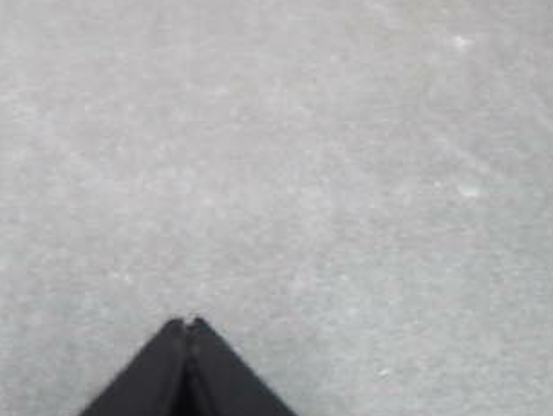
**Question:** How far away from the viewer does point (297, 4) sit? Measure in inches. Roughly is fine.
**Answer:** 13 in

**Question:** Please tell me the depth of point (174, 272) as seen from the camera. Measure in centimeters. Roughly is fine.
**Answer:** 23 cm

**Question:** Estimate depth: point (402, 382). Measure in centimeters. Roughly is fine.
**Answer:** 21 cm

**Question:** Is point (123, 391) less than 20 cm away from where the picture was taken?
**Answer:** yes

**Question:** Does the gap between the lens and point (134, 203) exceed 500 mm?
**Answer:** no

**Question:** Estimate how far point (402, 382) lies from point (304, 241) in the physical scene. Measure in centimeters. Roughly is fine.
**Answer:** 5 cm

